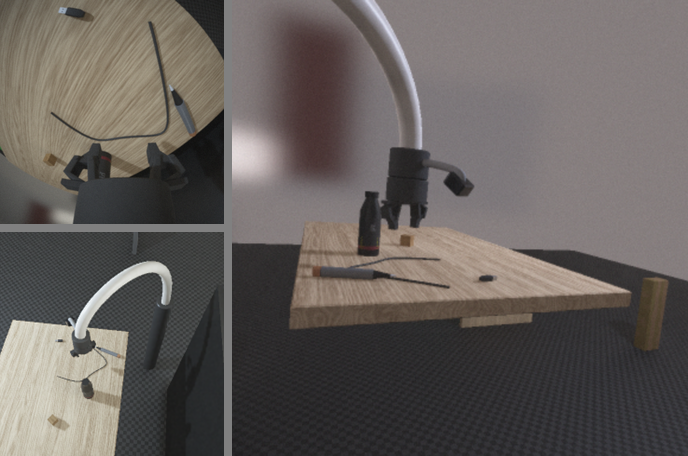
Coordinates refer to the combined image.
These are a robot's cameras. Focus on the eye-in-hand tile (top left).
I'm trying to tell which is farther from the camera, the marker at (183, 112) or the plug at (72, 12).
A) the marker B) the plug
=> A)
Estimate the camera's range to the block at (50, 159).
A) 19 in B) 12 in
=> B)
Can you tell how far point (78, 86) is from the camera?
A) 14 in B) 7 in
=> B)
